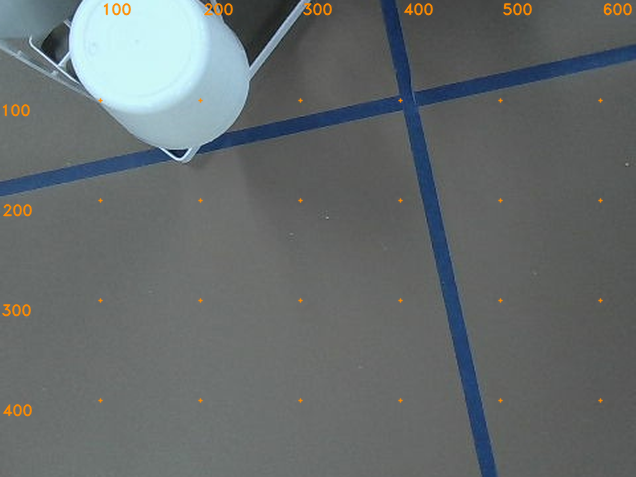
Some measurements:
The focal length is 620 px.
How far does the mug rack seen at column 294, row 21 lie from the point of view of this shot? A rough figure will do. 0.40 m.
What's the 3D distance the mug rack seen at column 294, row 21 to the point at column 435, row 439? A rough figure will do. 0.29 m.
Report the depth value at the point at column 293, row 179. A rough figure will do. 0.41 m.
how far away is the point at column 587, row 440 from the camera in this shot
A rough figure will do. 0.40 m.
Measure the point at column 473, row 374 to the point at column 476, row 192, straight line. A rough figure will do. 0.12 m.
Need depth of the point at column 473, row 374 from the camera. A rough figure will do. 0.41 m.
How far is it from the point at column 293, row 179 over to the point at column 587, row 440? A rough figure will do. 0.25 m.
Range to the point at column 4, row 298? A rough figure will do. 0.42 m.
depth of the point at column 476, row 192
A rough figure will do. 0.40 m.
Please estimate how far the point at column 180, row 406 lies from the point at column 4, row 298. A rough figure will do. 0.14 m.
